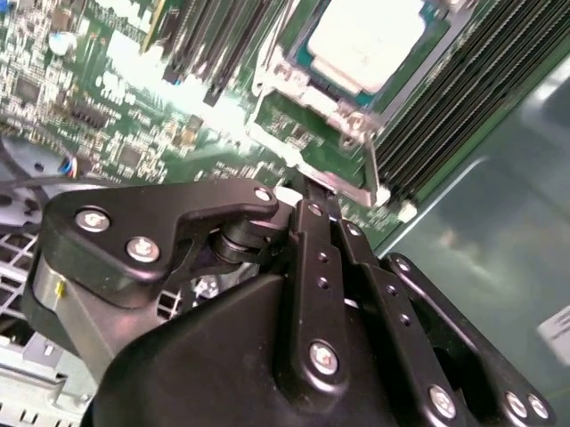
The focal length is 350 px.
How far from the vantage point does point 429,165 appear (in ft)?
0.664

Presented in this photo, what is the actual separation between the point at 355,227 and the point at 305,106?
0.272ft

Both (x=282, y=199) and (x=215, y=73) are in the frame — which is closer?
(x=282, y=199)

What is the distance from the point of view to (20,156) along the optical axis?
0.215 m

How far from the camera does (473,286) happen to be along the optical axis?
0.529 feet

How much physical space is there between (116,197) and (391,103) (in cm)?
15.0

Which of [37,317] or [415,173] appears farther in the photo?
[415,173]

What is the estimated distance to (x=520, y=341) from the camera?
132 mm

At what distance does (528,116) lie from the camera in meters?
0.180

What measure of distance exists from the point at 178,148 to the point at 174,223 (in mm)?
126

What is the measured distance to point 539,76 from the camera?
17.9 cm

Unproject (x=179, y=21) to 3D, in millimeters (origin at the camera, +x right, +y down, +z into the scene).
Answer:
(-48, -87, 161)

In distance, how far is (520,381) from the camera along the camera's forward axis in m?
0.090

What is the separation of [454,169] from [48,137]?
9.20 inches

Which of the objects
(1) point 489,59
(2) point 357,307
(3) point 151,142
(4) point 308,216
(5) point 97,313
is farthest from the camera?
(3) point 151,142

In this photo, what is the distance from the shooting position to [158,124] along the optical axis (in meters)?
0.193

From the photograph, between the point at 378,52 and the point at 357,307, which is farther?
the point at 378,52

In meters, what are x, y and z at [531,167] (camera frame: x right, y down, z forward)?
(0.116, -0.020, 0.164)

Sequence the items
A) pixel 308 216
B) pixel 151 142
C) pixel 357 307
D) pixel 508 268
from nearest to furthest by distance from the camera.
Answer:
pixel 357 307 < pixel 308 216 < pixel 508 268 < pixel 151 142

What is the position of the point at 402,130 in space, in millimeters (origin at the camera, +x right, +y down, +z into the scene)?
(64, -44, 191)

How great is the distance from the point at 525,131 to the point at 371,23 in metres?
0.095

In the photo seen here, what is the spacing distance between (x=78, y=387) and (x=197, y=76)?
17.3 cm

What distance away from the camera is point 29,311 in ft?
0.270
